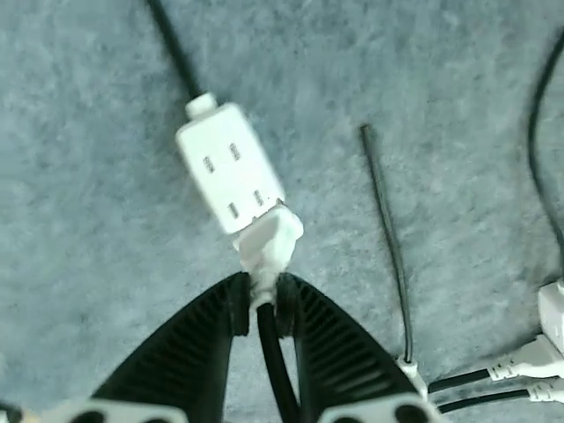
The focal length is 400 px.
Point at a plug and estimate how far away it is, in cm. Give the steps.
Pixel: (224, 156)
Edge pixels: (193, 177), (259, 141)
Apparent span = sqrt((259 - 193)^2 + (177 - 141)^2) = 75 px
Real span ≈ 3.1 cm
Depth = focal length * real span / apparent span = 400 * 3.1 / 75 = 16.5 cm
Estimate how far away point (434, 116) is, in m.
0.181
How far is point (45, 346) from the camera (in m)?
0.207
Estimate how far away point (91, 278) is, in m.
0.195
